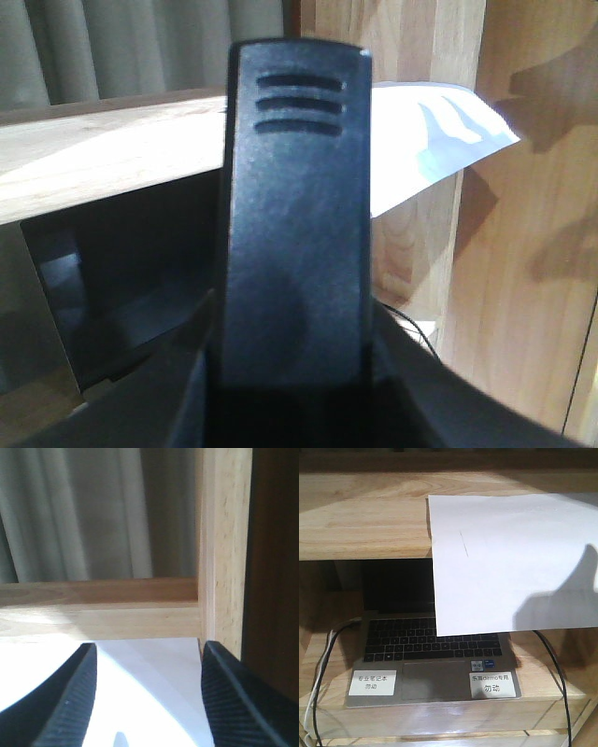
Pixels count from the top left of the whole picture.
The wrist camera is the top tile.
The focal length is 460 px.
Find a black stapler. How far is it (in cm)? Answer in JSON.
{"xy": [295, 206], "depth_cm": 9.1}
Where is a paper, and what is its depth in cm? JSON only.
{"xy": [420, 140], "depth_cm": 46.4}
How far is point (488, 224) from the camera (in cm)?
70.4
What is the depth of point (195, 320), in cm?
10.3
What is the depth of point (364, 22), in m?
0.693
